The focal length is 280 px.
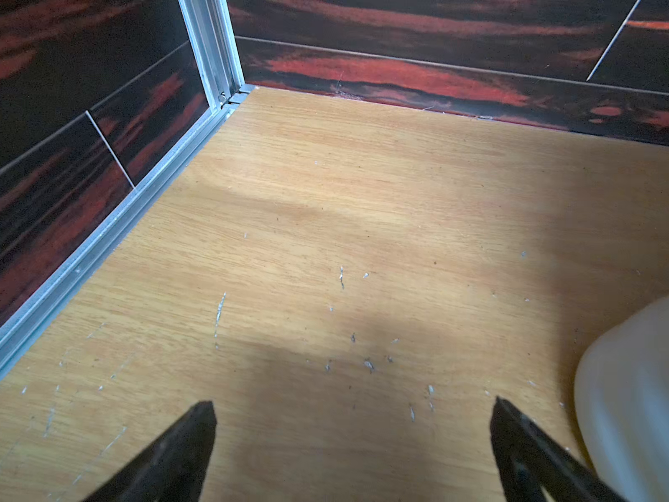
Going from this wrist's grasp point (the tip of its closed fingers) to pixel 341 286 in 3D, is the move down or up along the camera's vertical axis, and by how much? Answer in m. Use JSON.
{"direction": "up", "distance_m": 0.026}

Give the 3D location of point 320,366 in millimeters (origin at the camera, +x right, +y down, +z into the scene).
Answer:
(-8, 65, 169)

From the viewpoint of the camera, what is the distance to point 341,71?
0.376 meters

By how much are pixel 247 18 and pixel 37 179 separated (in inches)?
11.30

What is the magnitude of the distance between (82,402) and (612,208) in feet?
1.418

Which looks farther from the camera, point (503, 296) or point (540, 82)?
point (540, 82)

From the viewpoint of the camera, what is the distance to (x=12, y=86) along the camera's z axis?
20.3 centimetres

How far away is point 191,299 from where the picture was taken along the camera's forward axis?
195 millimetres

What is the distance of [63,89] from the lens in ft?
0.770

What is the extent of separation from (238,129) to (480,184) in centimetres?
26.6

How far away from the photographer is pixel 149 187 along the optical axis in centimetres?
29.4

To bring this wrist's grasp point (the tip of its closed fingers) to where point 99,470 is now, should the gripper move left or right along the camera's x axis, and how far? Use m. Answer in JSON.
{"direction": "left", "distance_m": 0.118}

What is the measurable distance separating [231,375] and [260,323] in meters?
0.033

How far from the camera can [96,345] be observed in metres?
0.177

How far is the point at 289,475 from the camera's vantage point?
13.9cm

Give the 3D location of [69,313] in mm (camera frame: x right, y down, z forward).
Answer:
(-178, 39, 192)

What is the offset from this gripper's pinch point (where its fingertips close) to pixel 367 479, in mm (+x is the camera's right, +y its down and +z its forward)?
(14, 56, 44)

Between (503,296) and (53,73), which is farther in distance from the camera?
(53,73)

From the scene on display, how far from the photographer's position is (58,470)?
0.458 feet

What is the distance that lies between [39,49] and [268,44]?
9.40 inches

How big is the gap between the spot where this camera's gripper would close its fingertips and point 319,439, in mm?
69

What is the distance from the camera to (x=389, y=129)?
32.4 centimetres

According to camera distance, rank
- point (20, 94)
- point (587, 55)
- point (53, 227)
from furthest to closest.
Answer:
1. point (587, 55)
2. point (53, 227)
3. point (20, 94)

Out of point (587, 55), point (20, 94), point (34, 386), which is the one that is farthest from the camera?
point (587, 55)

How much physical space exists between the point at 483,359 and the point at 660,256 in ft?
0.637

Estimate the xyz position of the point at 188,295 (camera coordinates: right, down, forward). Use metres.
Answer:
(-0.101, 0.029, 0.198)
